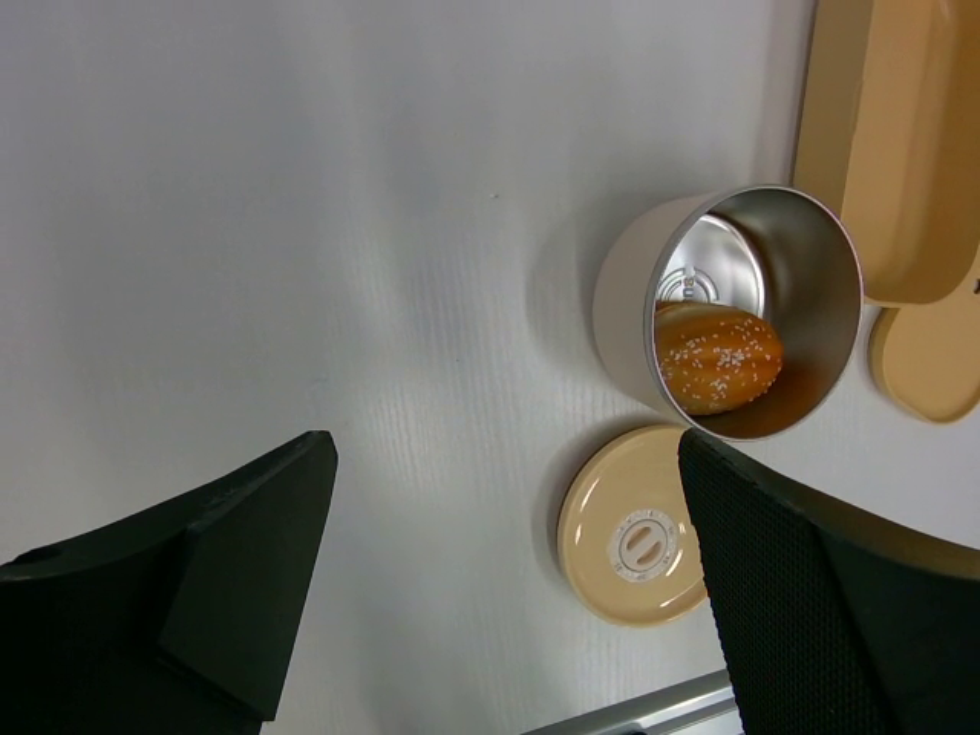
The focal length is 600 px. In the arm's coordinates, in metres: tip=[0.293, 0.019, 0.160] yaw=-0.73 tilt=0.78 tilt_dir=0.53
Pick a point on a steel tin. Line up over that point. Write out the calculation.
Steel tin: pixel (812, 307)
Spot straight below the gripper: (419, 371)
Error right in the image ≈ 0.193 m
Error up in the image ≈ 0.029 m
Image right, in the arm's axes = (cos(yaw), sin(yaw)) = (cos(-0.73), sin(-0.73)) = (0.745, -0.667)
Image up, in the arm's axes = (-sin(yaw), cos(yaw)) = (0.667, 0.745)
Move = error right · image right + error up · image up = 0.193 · (0.745, -0.667) + 0.029 · (0.667, 0.745) = (0.163, -0.107) m
New position = tip + move = (0.293, 0.019) + (0.163, -0.107) = (0.456, -0.088) m
Length of the move = √(0.163² + (-0.107)²) = 0.195 m
Lined up to begin with (within 0.02 m)? 0.195 ≥ 0.02, so no
